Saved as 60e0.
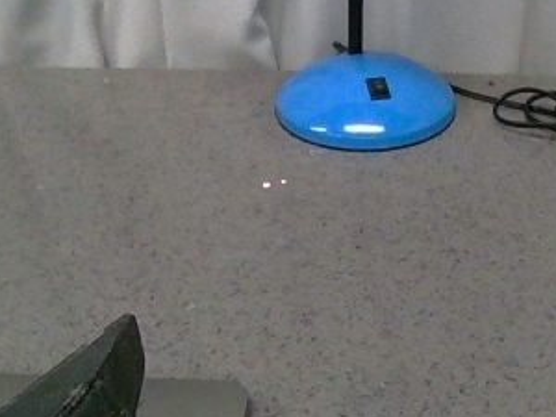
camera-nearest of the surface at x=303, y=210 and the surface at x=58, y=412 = surface at x=58, y=412
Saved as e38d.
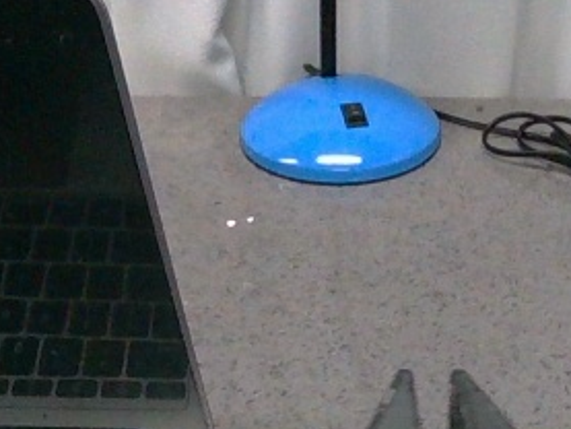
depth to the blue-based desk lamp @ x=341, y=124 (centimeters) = 55.9
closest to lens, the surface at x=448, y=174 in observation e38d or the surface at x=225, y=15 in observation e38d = surface at x=448, y=174 in observation e38d
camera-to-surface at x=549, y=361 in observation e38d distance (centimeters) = 38.6
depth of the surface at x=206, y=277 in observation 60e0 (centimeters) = 42.7
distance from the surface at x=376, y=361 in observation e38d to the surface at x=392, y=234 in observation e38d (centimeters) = 11.3
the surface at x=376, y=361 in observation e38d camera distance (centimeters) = 39.3
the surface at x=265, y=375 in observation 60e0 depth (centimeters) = 36.1
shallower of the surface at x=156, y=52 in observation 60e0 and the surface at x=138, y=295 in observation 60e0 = surface at x=138, y=295 in observation 60e0
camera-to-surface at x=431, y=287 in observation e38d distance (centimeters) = 44.1
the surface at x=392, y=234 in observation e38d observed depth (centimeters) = 48.7
